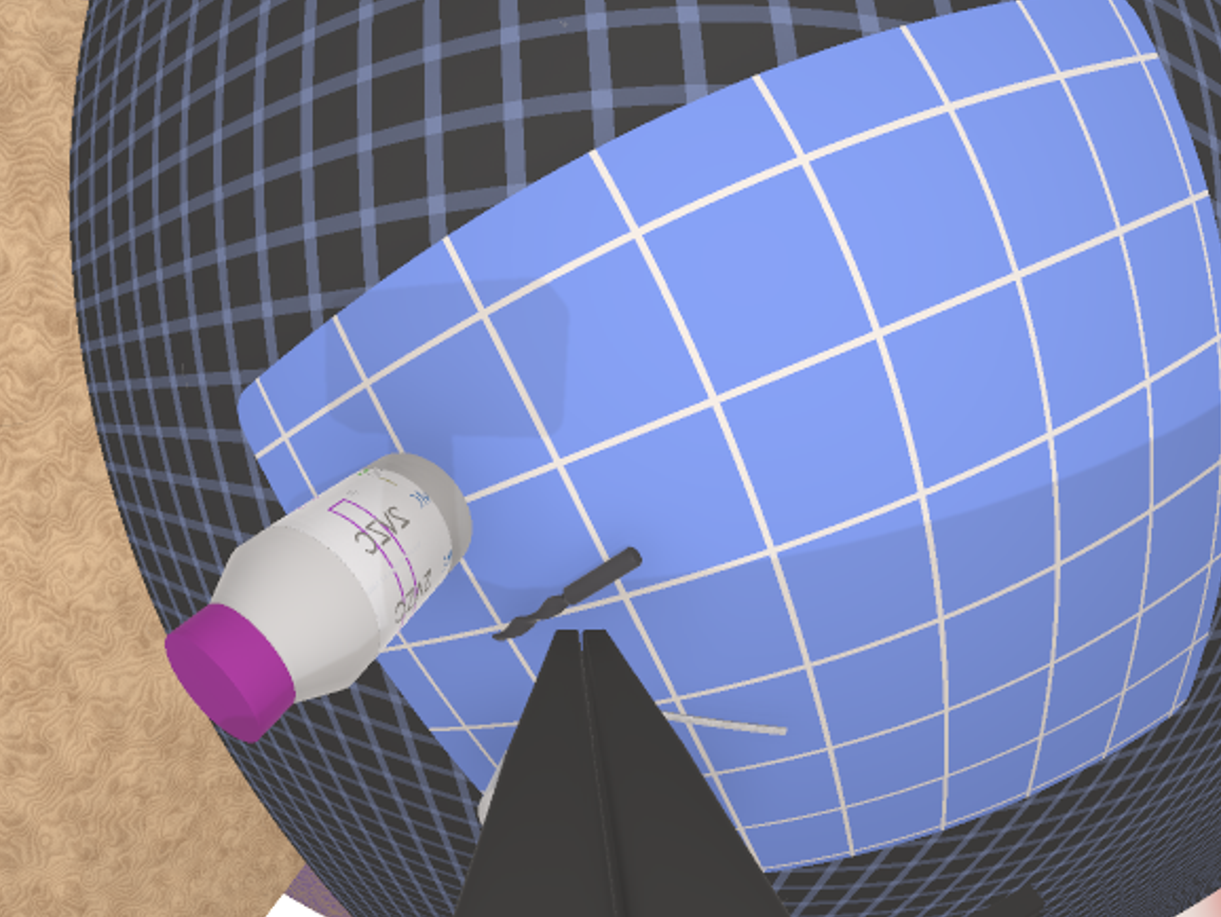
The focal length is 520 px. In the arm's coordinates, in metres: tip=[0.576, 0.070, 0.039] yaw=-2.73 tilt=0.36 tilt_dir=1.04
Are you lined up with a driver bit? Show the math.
Driver bit: pixel (723, 723)
Spot straight below the gripper: (593, 610)
Gap right in the picture ~ 0.051 m
Gap up in the picture ~ -0.042 m
Picture right, in the arm's axes = (cos(yaw), sin(yaw)) = (cos(-2.73), sin(-2.73)) = (-0.916, -0.400)
Picture up, in the arm's axes = (-sin(yaw), cos(yaw)) = (0.400, -0.916)
Move = gap right * picture right + gap up * picture up = 0.051 * (-0.916, -0.400) + (-0.042) * (0.400, -0.916) = (-0.064, 0.018) m
New position = tip + move = (0.576, 0.070) + (-0.064, 0.018) = (0.512, 0.088) m
Length of the move = sqrt((-0.064)**2 + 0.018**2) = 0.066 m
Lined up (within 0.02 m)? 0.066 >= 0.02, so no
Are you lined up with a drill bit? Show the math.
Drill bit: pixel (575, 592)
Spot straight below the gripper: (593, 610)
Gap right in the picture ~ -0.005 m
Gap up in the picture ~ 0.011 m
Picture right, in the arm's axes = (cos(yaw), sin(yaw)) = (cos(-2.73), sin(-2.73)) = (-0.916, -0.400)
Picture up, in the arm's axes = (-sin(yaw), cos(yaw)) = (0.400, -0.916)
Move = gap right * picture right + gap up * picture up = -0.005 * (-0.916, -0.400) + 0.011 * (0.400, -0.916) = (0.009, -0.008) m
New position = tip + move = (0.576, 0.070) + (0.009, -0.008) = (0.585, 0.062) m
Length of the move = sqrt(0.009**2 + (-0.008)**2) = 0.012 m
Lined up (within 0.02 m)? 0.012 < 0.02, so yes
